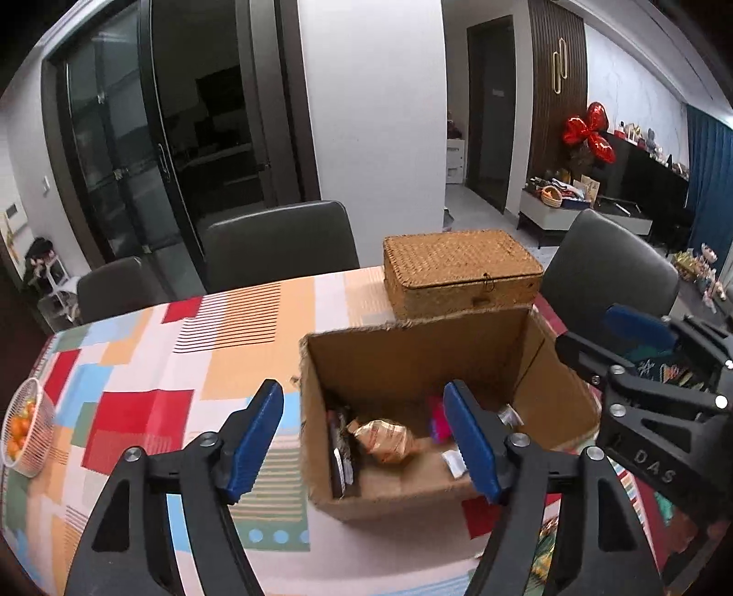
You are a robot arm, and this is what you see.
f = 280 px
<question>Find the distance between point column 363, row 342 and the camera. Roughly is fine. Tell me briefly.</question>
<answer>About 257mm from the camera.</answer>
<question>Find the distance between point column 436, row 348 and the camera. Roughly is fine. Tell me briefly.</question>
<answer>About 275mm from the camera.</answer>
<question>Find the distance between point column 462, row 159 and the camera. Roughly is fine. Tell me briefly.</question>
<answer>About 2979mm from the camera.</answer>
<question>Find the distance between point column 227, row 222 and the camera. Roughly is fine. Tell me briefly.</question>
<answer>About 617mm from the camera.</answer>
